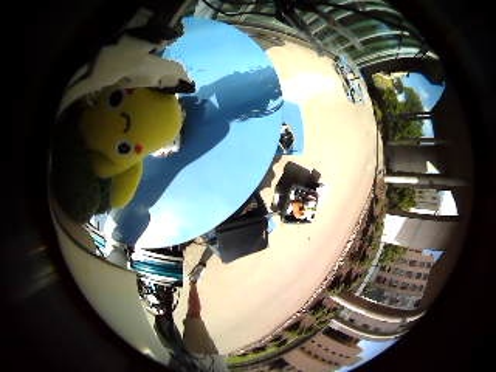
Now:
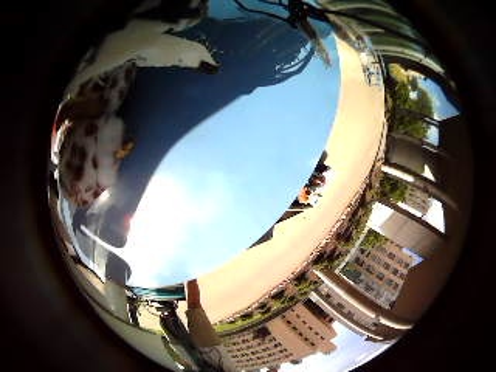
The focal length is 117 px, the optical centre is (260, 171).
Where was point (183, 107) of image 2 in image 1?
[202, 134]
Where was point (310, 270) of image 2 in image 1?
[327, 297]
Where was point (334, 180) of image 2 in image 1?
[333, 199]
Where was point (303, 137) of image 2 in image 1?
[256, 145]
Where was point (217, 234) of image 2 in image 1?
[212, 195]
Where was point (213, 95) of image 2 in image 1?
[212, 130]
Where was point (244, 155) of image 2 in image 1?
[225, 153]
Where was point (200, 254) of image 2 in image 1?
[200, 210]
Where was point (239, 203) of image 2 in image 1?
[224, 176]
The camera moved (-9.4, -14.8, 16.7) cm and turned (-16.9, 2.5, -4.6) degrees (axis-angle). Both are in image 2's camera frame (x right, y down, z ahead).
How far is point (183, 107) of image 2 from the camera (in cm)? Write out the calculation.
Same point in image 1: (202, 134)
Lens distortion: too large to triangulate
Depth ≈ 9.9 cm
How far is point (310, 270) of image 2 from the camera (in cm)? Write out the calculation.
Same point in image 1: (327, 297)
Lens distortion: too large to triangulate
Depth ≈ 349.8 cm
